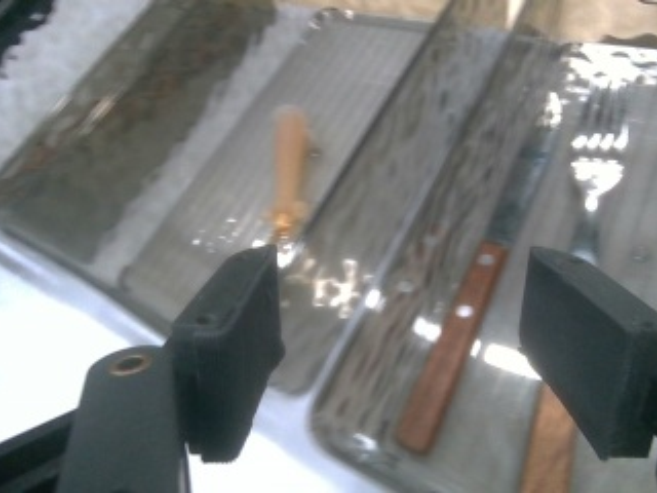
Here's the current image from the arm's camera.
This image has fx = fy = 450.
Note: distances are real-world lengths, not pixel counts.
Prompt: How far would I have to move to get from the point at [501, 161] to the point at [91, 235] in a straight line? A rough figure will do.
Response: 253 mm

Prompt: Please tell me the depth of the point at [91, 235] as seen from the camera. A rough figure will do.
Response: 294 mm

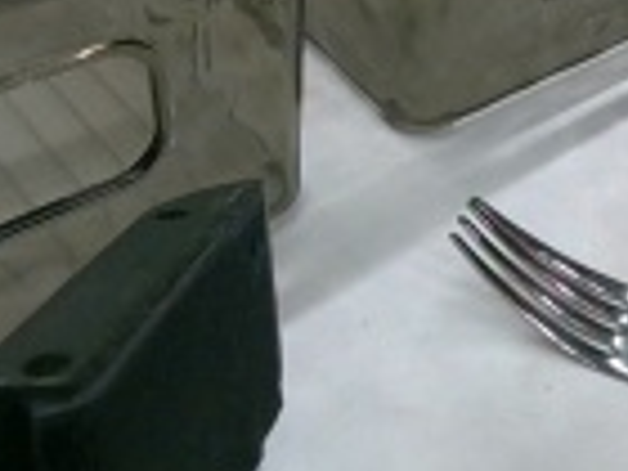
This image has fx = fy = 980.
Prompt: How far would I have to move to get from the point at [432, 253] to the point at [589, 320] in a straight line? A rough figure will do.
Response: 38 mm

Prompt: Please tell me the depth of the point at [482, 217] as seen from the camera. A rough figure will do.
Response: 214 mm

